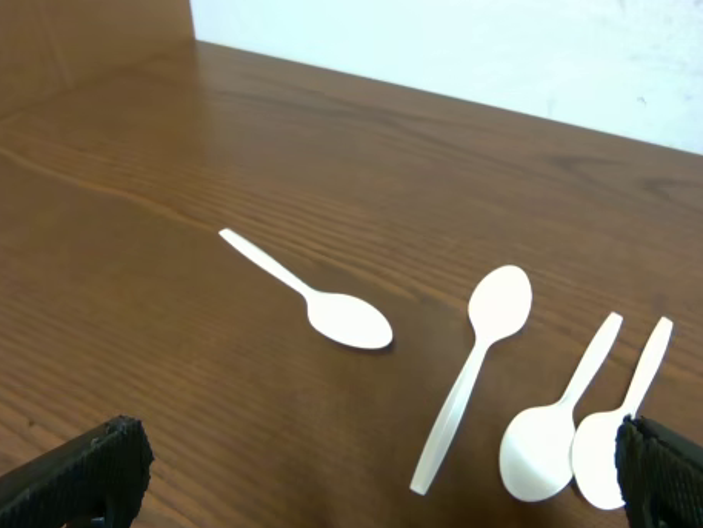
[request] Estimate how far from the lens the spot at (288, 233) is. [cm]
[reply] 38.5cm
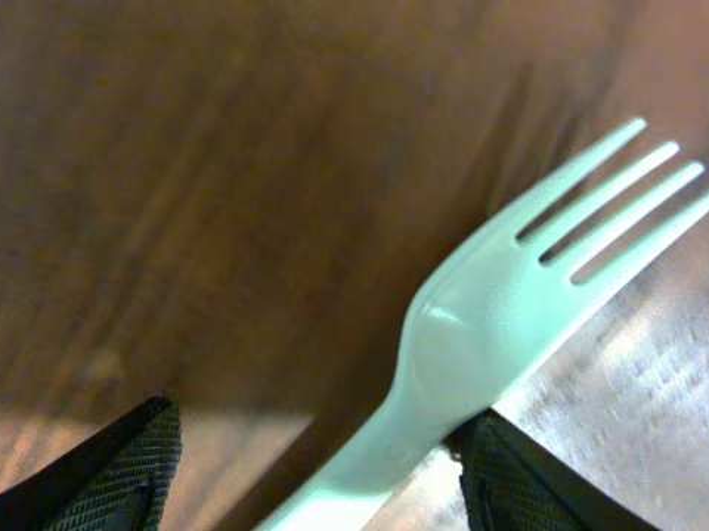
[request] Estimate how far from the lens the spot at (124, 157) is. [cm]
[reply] 8.2cm
